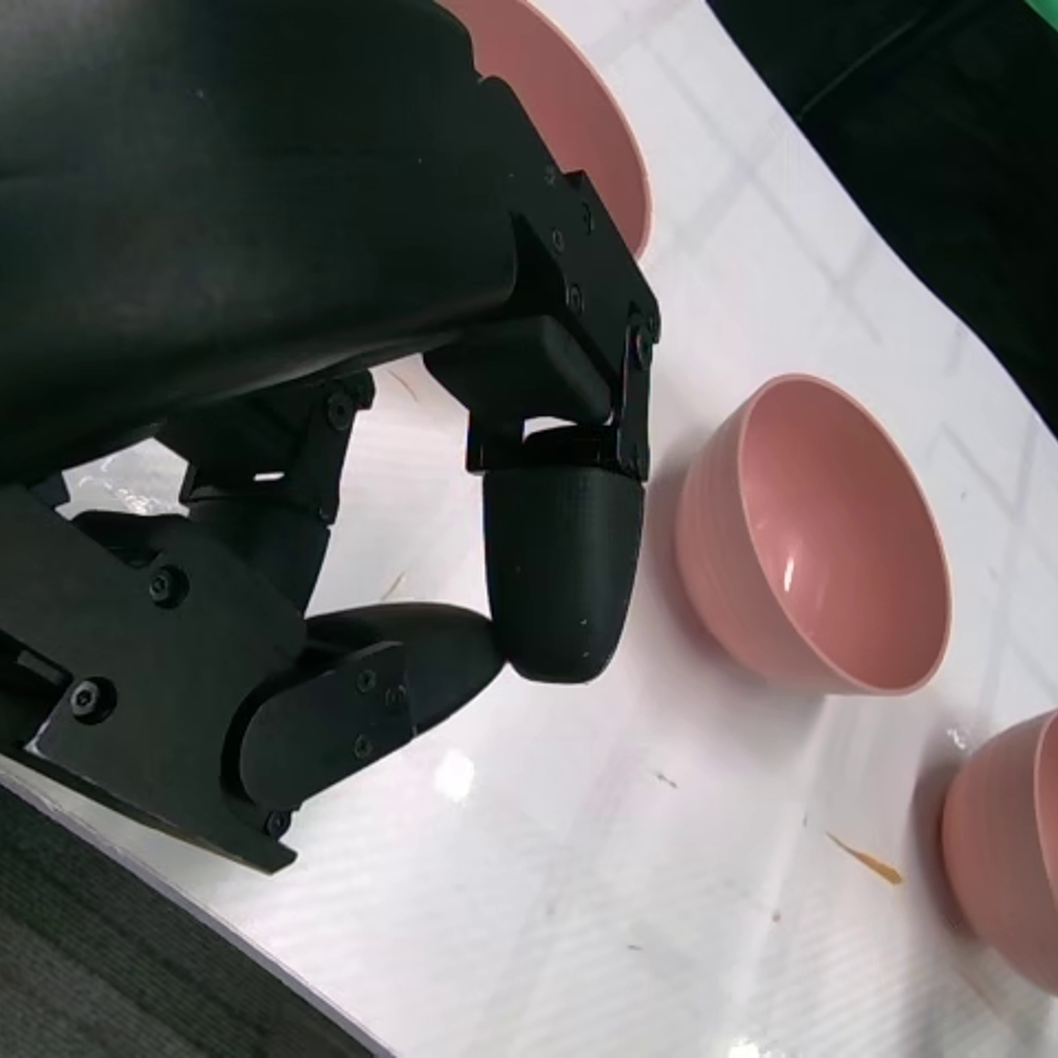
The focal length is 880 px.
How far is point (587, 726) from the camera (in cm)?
28.1
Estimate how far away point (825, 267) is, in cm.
48.2
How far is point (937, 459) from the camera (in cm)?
49.3
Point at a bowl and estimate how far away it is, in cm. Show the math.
Position in the image: (812, 563)
Edge pixels: (713, 437), (930, 678)
Apparent size = √((930 − 713)² + (678 − 437)²) = 324 px
Actual size ≈ 12.1 cm
Depth = focal length × actual size ÷ apparent size = 880 × 12.1 ÷ 324 = 32.9 cm
